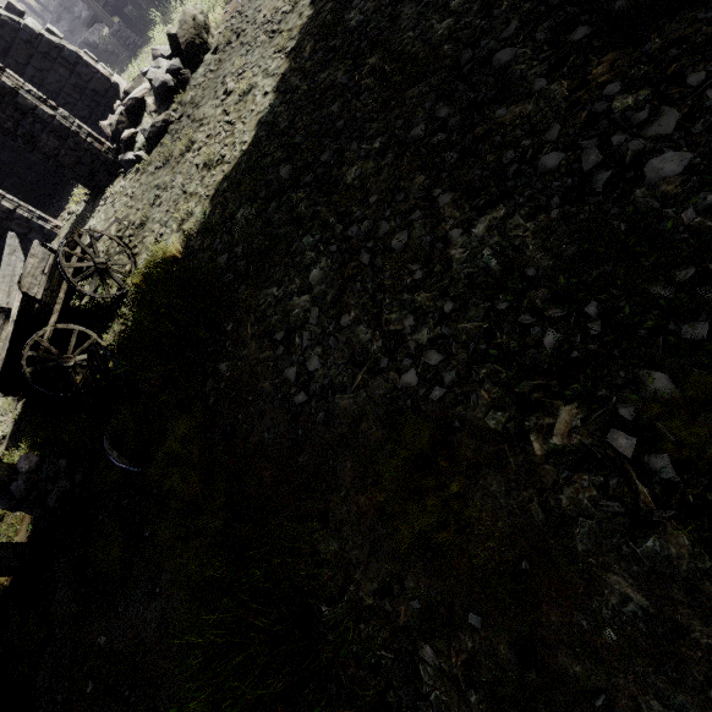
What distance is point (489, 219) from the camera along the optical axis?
11.1 ft

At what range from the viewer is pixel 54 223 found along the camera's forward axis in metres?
10.8

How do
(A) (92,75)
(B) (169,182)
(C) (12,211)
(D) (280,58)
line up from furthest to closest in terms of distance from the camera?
(A) (92,75) → (C) (12,211) → (B) (169,182) → (D) (280,58)

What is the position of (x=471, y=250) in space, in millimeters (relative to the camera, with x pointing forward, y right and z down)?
(3375, 992, -909)

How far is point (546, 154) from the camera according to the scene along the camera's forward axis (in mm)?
3282

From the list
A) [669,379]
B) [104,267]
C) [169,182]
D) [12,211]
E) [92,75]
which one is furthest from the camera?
[92,75]

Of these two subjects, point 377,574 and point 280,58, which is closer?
point 377,574

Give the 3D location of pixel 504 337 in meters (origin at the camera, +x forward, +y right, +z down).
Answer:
(2.93, 1.10, -0.14)

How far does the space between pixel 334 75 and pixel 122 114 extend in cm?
685

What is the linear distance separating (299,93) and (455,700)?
25.0ft

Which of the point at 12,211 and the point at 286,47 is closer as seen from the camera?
the point at 286,47

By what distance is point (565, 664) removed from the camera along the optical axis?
207 centimetres

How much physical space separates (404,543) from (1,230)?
13438 millimetres

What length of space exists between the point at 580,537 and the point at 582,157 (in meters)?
2.75

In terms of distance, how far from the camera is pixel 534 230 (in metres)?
3.12

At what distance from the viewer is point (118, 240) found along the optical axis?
22.8 feet

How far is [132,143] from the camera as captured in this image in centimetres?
958

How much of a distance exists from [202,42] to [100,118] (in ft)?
14.7

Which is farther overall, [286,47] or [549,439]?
[286,47]

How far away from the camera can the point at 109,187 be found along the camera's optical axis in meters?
10.0

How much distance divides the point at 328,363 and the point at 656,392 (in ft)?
8.17

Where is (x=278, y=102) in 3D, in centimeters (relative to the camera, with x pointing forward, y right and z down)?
(665, -133, -434)

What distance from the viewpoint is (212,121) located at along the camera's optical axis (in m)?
7.98
